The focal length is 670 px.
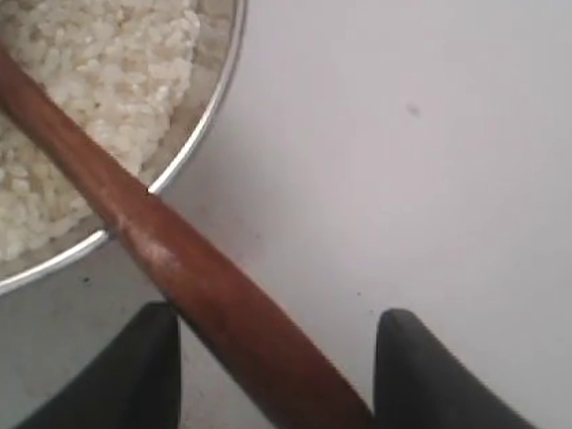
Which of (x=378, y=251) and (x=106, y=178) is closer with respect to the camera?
(x=106, y=178)

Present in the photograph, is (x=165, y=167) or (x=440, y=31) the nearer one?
(x=165, y=167)

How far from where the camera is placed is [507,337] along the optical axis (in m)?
0.235

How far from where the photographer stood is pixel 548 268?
24.6 centimetres

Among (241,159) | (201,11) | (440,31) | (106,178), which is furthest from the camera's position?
(440,31)

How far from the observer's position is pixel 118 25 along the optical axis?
0.153m

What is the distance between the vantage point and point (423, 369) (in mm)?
97

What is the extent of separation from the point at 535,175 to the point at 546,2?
2.87 inches

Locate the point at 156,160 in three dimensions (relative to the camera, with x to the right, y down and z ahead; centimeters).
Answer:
(-2.8, -1.2, 14.4)

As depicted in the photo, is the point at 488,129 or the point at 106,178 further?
the point at 488,129

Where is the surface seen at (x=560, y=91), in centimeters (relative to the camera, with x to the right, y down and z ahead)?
(10.7, -4.8, 26.2)

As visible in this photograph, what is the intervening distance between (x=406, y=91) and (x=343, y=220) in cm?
5.4

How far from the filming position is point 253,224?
20.7 centimetres

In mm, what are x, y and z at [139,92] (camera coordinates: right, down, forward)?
(-33, -28, 152)

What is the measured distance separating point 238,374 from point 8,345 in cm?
8.8

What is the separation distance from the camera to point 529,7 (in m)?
0.263

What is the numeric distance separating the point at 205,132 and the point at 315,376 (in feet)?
0.186

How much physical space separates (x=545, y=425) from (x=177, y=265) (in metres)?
0.171

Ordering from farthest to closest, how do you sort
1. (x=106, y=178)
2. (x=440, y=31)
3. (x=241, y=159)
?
(x=440, y=31)
(x=241, y=159)
(x=106, y=178)

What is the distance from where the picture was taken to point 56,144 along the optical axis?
13.1cm

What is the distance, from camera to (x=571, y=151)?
0.849 ft

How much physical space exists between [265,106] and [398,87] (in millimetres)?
51

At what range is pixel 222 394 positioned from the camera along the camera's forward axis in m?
0.195
